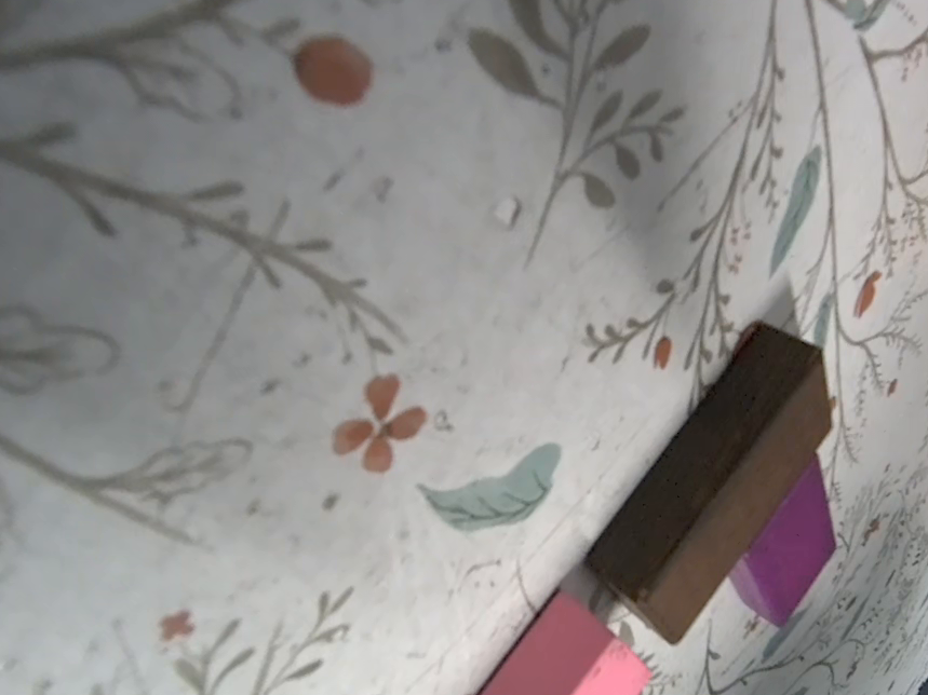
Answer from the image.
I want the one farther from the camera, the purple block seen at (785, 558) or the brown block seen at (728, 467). The purple block, it's more distant.
